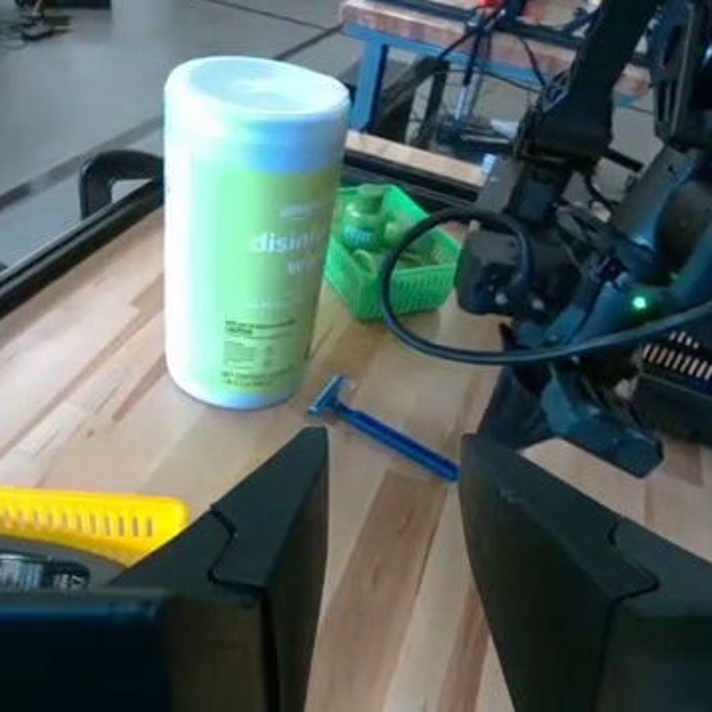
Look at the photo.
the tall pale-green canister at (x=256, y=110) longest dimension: 22.4 centimetres
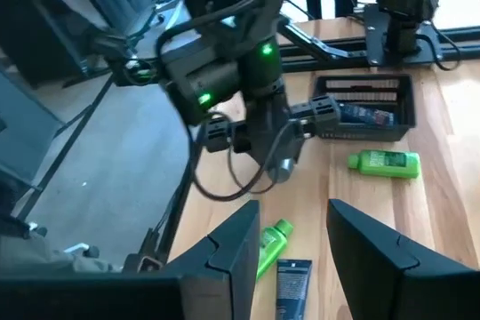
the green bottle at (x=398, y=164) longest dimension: 9.7 centimetres
